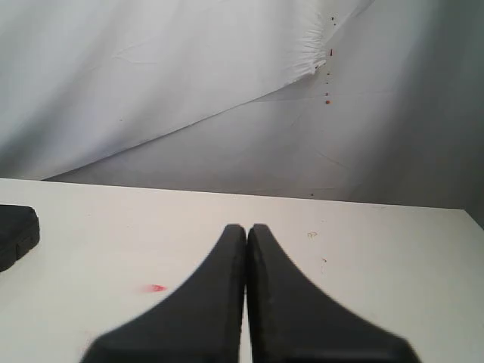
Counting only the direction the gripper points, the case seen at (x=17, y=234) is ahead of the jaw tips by 12.3 in.
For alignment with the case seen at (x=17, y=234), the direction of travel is left.
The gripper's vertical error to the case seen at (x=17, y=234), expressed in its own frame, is 6.6 in down.
